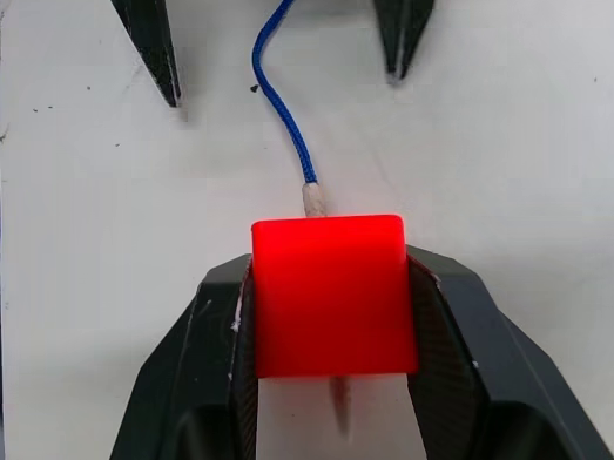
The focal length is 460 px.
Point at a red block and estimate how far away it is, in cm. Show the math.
Pixel: (334, 295)
Edges: (332, 215), (337, 375)
Size in the image = √((337 - 332)² + (375 - 215)²) = 160 px
Actual size ≈ 2.9 cm
Depth = focal length × actual size / size in the image = 460 × 2.9 / 160 = 8.3 cm
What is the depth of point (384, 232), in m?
0.09
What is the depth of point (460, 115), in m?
0.12
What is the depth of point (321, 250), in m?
0.09
